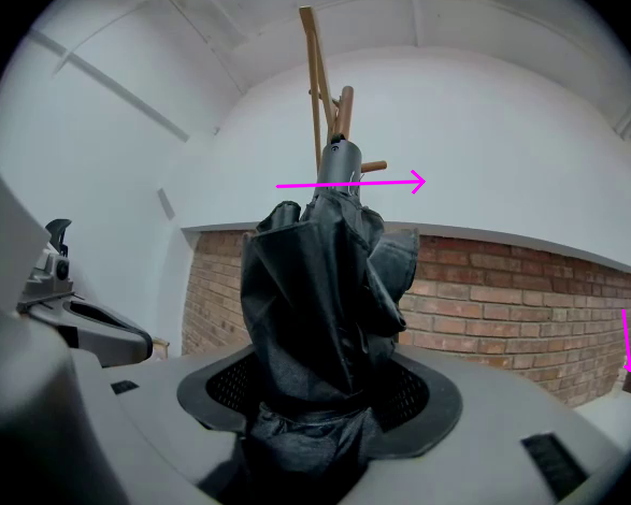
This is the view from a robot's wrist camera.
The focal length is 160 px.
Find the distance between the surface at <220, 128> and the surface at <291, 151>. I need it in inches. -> 46
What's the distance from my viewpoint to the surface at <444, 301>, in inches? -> 17
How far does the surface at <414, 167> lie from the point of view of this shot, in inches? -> 18
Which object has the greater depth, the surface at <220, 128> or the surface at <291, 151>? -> surface at <220, 128>
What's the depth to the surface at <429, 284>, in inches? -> 18
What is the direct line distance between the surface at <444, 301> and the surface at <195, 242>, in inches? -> 58
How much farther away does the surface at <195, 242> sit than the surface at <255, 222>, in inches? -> 16
